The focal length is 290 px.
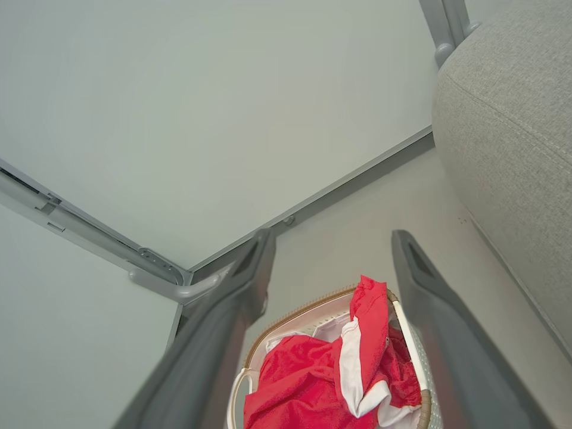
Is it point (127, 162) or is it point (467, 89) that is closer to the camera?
point (467, 89)

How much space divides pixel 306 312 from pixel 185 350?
1.479 feet

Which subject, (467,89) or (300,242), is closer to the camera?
(467,89)

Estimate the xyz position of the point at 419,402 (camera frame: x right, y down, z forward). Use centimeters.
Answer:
(15.8, 22.5, 33.0)

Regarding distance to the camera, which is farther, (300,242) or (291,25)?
(300,242)

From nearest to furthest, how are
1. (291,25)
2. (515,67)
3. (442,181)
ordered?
(515,67), (291,25), (442,181)

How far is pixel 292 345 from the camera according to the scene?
492mm

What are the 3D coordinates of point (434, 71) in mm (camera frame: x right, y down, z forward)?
(319, -310, 595)

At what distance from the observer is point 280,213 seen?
0.857m

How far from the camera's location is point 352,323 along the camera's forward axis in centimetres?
42.1

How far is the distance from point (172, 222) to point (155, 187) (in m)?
0.121

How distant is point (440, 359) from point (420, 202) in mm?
648

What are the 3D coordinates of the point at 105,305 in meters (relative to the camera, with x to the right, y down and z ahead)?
(-0.425, 0.217, 0.742)

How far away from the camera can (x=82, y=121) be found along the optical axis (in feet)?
2.215

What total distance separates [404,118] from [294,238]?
447 millimetres

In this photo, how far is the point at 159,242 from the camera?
92.9cm

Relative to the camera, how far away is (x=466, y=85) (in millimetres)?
299

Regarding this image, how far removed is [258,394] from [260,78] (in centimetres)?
57.9

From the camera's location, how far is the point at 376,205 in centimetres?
73.5

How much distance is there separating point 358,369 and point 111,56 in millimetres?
690

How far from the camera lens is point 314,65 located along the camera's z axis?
59.9 cm

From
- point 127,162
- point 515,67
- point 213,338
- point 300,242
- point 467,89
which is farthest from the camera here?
point 300,242

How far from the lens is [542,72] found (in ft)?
0.713
